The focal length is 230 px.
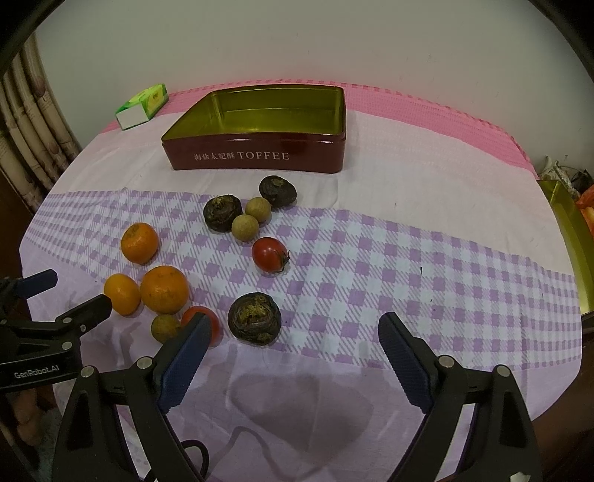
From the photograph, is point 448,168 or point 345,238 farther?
point 448,168

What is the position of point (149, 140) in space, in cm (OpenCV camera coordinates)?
(-28.6, -21.8, 34.0)

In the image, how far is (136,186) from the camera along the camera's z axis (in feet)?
0.874

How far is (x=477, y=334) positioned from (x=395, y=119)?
1.183ft

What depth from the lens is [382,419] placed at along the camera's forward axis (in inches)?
5.00

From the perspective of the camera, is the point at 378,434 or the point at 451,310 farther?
the point at 451,310

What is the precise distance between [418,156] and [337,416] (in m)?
0.325

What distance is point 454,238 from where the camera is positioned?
20.1cm

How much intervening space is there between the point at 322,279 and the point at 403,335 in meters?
0.104

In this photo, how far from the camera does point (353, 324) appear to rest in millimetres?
167

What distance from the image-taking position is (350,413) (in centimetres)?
13.2

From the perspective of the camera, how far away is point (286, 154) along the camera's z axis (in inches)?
9.30

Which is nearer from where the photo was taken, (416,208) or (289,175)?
(416,208)

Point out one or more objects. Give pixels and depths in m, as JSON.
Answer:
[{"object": "tabletop", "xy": [427, 178], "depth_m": 0.248}, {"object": "open red TOFFEE tin", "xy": [260, 158], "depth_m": 0.244}, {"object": "green-and-white carton", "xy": [143, 106], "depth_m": 0.366}]

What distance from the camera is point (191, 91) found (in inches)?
18.36

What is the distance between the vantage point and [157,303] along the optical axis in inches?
6.02

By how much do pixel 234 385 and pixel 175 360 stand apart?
0.097 m

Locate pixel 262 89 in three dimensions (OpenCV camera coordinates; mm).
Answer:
(-56, -278, 316)
